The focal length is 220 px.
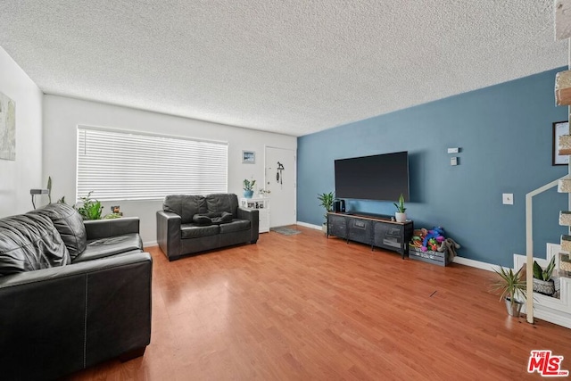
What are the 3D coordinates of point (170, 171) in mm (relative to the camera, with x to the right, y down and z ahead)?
(-2208, -361, 4273)

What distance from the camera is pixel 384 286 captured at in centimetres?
246

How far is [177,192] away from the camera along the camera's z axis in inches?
172

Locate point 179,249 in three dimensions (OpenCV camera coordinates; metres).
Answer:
(-1.57, 0.87, 3.29)

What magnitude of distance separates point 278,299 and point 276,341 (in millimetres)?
577

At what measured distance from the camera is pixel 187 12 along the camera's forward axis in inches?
65.5

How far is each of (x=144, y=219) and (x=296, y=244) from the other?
280 cm

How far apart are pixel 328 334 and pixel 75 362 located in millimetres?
1556

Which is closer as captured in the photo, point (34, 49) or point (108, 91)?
point (34, 49)

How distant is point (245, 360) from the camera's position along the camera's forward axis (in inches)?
56.4

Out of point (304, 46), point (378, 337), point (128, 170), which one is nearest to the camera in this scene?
point (378, 337)

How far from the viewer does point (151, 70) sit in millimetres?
2551

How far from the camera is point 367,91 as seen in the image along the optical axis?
309cm

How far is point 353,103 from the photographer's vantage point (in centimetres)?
354

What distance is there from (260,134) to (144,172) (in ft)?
8.57

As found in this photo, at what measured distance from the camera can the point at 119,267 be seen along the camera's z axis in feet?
4.39

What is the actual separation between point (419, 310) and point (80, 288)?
2523 mm

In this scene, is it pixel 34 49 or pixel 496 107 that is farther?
pixel 496 107

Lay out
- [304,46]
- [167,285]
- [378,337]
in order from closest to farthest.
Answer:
[378,337]
[304,46]
[167,285]

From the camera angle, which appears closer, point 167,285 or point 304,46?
point 304,46

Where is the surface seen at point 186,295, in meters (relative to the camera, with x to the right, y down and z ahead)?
(-1.00, 1.07, 2.25)

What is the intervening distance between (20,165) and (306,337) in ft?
11.7

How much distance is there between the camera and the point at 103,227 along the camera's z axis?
2.77m
